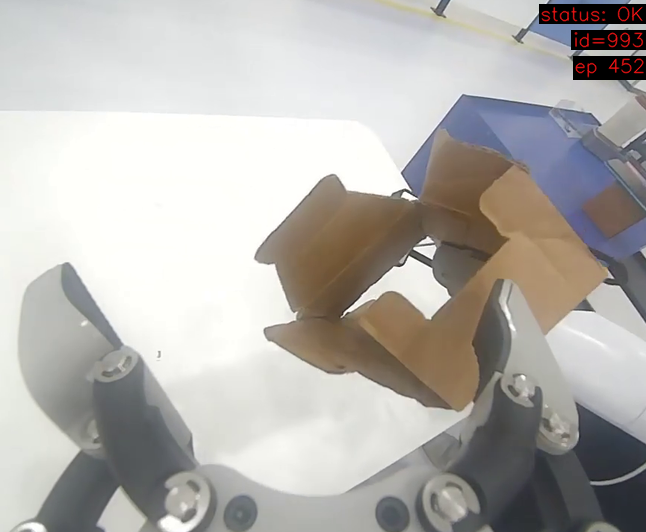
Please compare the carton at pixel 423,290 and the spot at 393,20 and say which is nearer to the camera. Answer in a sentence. Comparing the carton at pixel 423,290 and the spot at 393,20, the smaller distance from the camera belongs to the carton at pixel 423,290.
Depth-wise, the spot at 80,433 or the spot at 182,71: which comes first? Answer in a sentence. The spot at 80,433 and the spot at 182,71 differ in depth, and the closer of them is the spot at 80,433.
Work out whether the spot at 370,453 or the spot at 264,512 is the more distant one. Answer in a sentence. Depth comparison of the spot at 370,453 and the spot at 264,512: the farther is the spot at 370,453.
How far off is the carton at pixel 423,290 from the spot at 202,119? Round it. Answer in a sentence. The distance separating the spot at 202,119 and the carton at pixel 423,290 is roughly 47 cm.
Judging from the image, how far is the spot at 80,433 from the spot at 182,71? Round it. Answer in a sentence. As the crow flies, the spot at 80,433 to the spot at 182,71 is 205 cm.
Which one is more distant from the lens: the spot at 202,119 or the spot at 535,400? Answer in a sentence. For the spot at 202,119 versus the spot at 535,400, the deeper object is the spot at 202,119.
